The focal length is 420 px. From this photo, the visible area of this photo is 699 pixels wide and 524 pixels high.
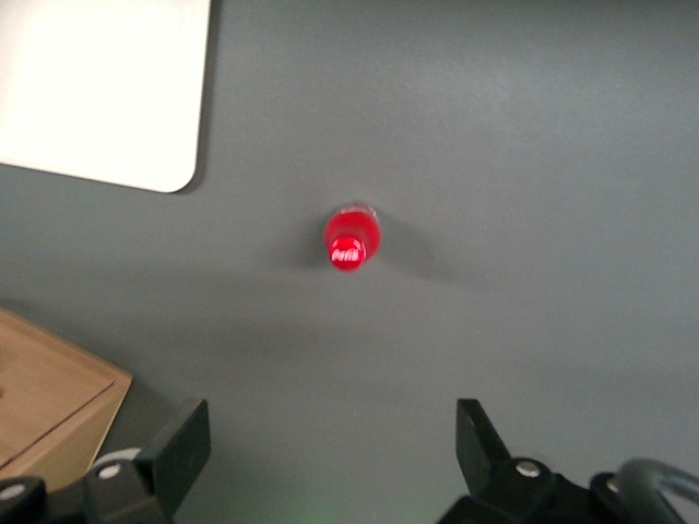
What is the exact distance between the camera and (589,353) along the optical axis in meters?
0.501

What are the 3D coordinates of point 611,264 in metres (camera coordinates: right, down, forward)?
(0.294, 0.002, 0.478)

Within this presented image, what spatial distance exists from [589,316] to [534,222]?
0.435 feet

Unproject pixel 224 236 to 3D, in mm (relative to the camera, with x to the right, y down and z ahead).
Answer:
(-152, -31, 490)

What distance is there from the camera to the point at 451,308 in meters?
0.497

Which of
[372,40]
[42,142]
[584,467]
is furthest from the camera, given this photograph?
[584,467]

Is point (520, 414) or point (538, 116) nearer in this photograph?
point (538, 116)

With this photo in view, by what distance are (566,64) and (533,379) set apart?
14.11 inches

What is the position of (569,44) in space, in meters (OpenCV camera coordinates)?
(0.223, -0.227, 0.433)

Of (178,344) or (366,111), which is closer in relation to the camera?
(366,111)

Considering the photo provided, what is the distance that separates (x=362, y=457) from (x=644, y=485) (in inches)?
19.67

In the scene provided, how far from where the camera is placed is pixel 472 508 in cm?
7.6

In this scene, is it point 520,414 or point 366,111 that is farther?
point 520,414

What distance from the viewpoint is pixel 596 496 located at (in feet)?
0.302

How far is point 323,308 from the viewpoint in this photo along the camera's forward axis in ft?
1.652

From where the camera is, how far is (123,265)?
1.650ft

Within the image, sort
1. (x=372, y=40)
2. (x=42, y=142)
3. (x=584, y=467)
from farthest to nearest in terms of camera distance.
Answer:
(x=584, y=467) > (x=42, y=142) > (x=372, y=40)

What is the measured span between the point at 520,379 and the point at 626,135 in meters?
0.300

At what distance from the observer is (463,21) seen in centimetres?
43.4

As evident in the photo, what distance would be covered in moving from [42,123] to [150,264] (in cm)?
19.5

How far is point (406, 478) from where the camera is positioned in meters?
0.549

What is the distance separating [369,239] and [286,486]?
0.397 meters

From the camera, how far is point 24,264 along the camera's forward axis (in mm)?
508
